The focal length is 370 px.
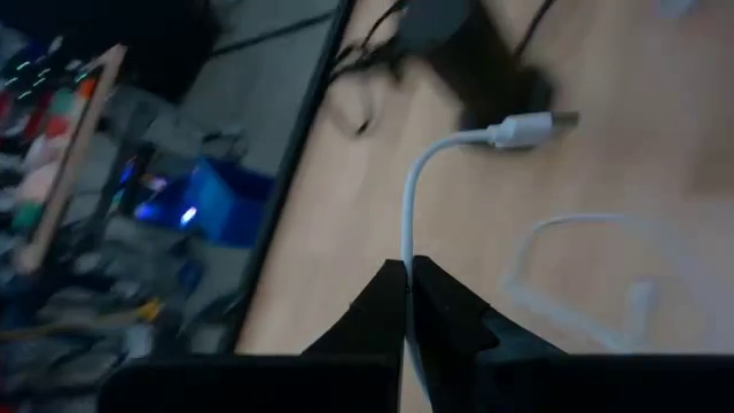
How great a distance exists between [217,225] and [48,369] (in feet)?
6.632

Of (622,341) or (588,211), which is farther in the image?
(588,211)

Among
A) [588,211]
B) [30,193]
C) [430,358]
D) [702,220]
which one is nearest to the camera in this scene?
[430,358]

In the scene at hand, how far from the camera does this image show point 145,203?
216.5cm

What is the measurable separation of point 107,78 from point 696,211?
7.785ft

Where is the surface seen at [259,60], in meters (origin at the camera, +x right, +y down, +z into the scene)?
(-0.766, -1.045, 2.572)

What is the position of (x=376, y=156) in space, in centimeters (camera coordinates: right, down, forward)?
(0.8, -6.5, 45.1)

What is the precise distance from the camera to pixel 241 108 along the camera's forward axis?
251.1 cm

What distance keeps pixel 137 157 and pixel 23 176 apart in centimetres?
68.3

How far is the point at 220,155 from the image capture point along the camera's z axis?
2.471 m

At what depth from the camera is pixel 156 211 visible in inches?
85.36

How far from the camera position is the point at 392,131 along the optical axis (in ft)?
1.465

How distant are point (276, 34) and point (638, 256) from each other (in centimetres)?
270.3

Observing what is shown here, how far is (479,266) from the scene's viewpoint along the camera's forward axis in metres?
0.333

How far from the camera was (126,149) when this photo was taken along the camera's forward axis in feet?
7.628

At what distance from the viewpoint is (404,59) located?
462 millimetres

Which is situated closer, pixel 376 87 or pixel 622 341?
pixel 622 341

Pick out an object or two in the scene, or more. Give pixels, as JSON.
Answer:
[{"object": "USB", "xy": [408, 207]}]
